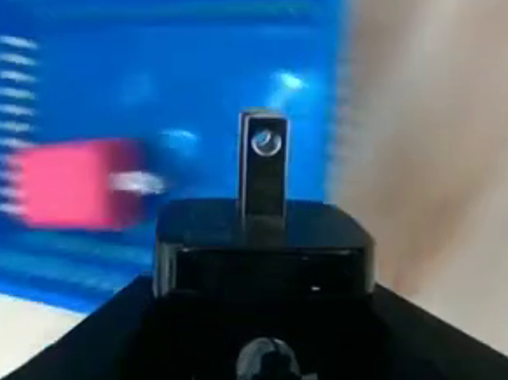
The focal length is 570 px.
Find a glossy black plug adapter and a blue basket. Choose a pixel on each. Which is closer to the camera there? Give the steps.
Glossy black plug adapter: pixel (264, 281), depth ≈ 7.8 cm
Blue basket: pixel (124, 39), depth ≈ 22.8 cm
Comparison: 7.8 < 22.8
Answer: glossy black plug adapter
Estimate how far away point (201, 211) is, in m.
0.095
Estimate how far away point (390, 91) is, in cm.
19.2
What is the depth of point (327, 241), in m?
0.080
